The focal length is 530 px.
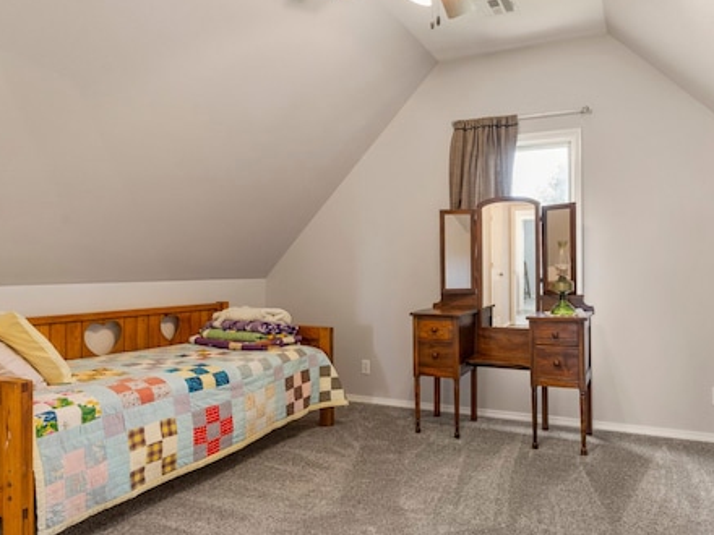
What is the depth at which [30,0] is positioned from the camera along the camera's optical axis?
194 centimetres

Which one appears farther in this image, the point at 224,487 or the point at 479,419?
the point at 479,419

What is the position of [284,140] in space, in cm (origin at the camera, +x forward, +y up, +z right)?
(341, 81, -44)

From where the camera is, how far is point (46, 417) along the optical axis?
202 cm

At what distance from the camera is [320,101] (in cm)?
331

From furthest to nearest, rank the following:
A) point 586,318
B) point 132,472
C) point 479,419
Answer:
point 479,419
point 586,318
point 132,472

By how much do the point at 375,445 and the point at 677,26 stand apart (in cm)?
272

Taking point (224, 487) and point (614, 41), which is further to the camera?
point (614, 41)

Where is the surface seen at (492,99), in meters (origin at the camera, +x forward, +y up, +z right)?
(3.64, 1.19, 0.97)

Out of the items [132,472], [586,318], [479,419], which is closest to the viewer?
[132,472]

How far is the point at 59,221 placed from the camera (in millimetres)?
2819

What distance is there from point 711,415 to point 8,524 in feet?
11.3

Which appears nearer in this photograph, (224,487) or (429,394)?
(224,487)

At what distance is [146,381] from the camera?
250 cm

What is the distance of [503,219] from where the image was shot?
11.3ft

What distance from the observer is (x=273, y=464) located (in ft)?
9.45

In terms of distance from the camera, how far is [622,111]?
3208mm

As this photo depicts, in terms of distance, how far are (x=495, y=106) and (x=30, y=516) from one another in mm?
3343

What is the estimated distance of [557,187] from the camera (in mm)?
3443

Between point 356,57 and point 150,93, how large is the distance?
1256mm

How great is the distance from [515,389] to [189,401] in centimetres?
213

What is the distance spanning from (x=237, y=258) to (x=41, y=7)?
7.82 ft

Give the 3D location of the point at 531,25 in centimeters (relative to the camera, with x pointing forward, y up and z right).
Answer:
(317, 151, 109)
